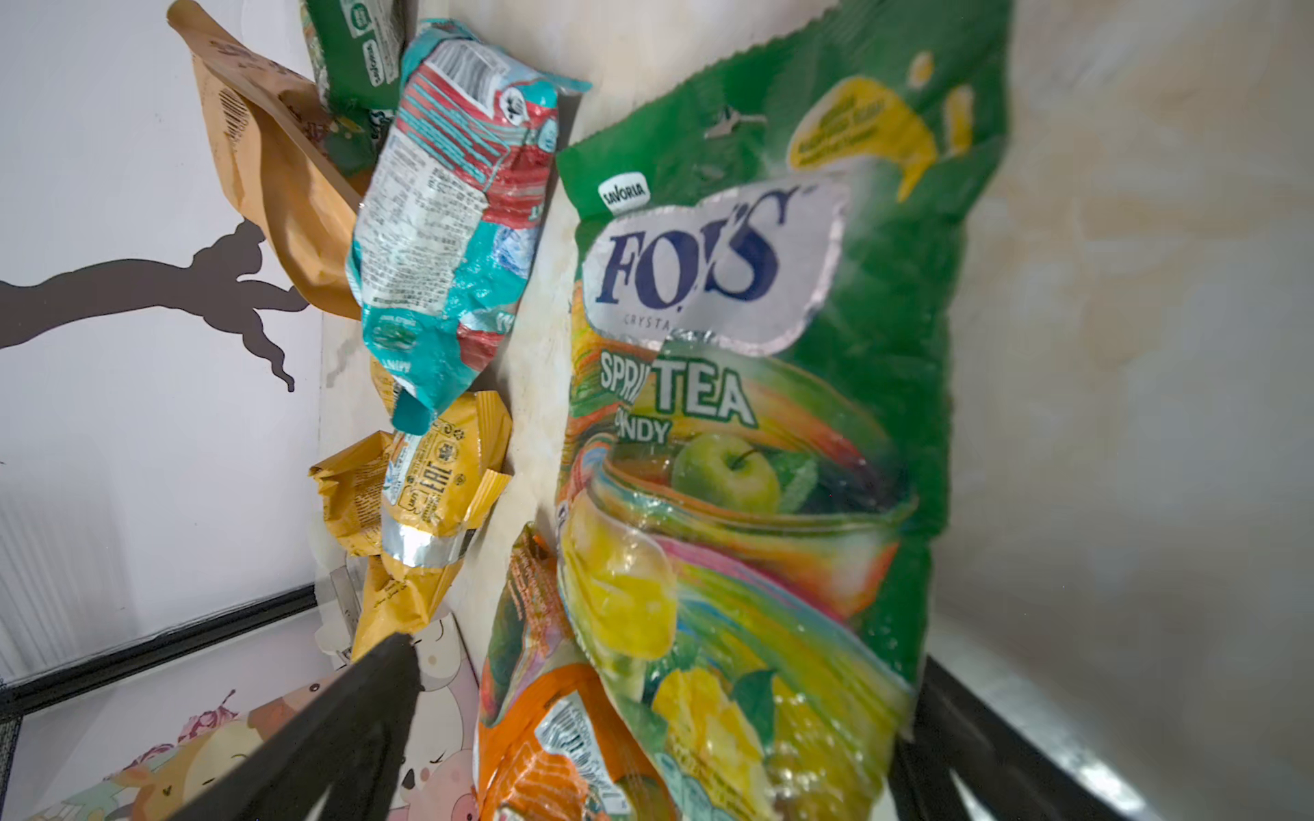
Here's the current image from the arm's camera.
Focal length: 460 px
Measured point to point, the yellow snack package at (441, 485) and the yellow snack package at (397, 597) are 3in apart.
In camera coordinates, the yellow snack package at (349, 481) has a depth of 11in.
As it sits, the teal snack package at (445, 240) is 2in tall.
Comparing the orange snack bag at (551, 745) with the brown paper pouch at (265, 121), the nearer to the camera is the orange snack bag.
